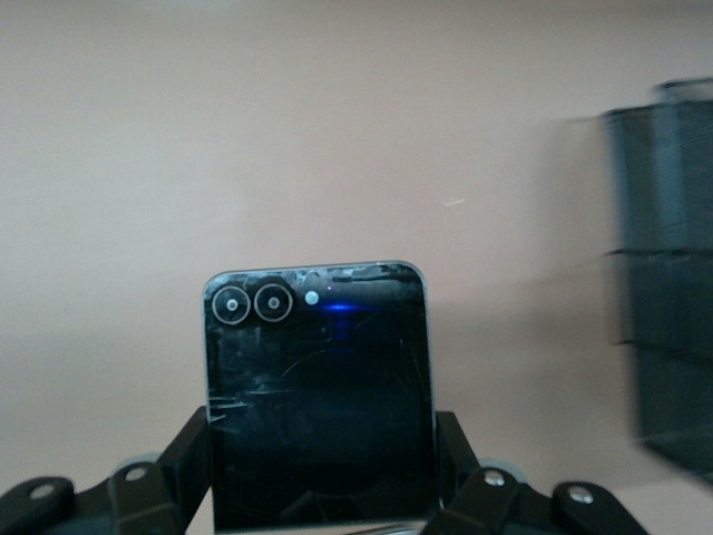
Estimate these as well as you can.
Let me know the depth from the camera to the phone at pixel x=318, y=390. Approx. 143 millimetres
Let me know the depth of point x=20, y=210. Approx. 369 millimetres
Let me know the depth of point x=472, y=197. Approx. 403 millimetres
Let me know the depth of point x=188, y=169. Approx. 380 millimetres
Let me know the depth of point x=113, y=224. Approx. 376 millimetres
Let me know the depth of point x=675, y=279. Approx. 349 millimetres
